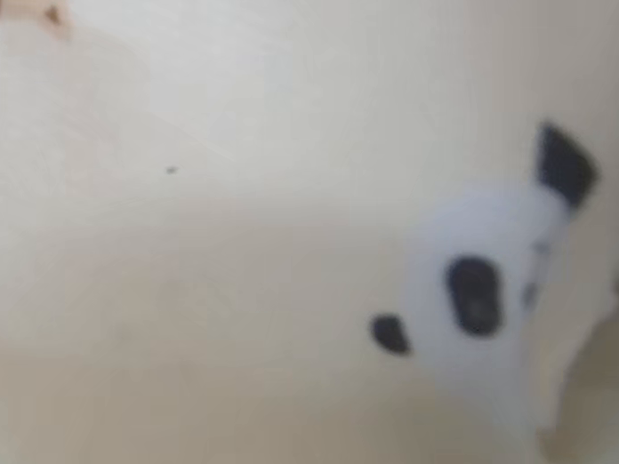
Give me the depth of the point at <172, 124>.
81mm
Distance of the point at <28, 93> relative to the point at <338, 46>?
42mm
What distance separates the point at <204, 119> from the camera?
81mm
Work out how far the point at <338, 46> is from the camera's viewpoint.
83mm
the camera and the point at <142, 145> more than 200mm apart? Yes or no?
no
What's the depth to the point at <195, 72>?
81mm
